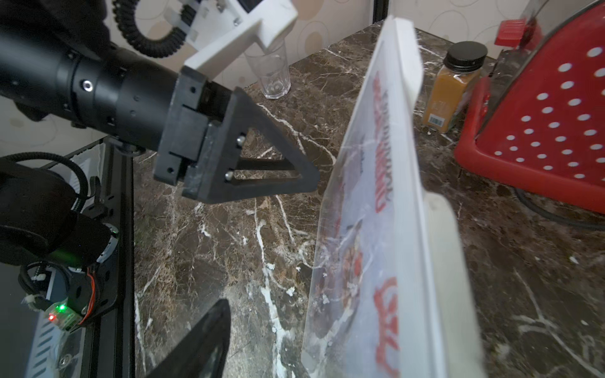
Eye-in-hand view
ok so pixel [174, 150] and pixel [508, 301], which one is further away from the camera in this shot It's pixel [508, 301].
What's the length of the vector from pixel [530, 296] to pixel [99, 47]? It comes to 39.6 centimetres.
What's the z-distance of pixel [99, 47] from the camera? 12.3 centimetres, roughly.
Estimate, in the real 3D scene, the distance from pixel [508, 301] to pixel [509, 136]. My estimate is 15.9 centimetres.
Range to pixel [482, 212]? Maybe 25.9 centimetres.
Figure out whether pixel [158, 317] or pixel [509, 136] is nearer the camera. Pixel [509, 136] is closer.
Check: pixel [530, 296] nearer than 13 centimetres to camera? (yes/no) no
